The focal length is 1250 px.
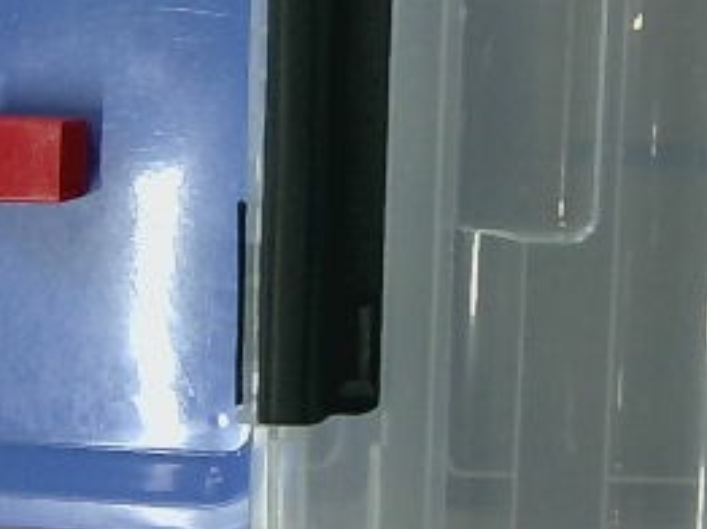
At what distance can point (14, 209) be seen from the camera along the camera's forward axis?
0.499 metres

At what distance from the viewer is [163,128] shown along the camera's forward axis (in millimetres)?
490

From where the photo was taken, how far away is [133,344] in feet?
1.652

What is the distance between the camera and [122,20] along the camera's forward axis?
0.485 meters

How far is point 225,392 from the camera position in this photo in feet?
1.651

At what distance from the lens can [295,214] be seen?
316 millimetres

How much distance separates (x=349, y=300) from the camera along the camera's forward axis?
32.2 cm

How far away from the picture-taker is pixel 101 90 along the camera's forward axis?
490 millimetres
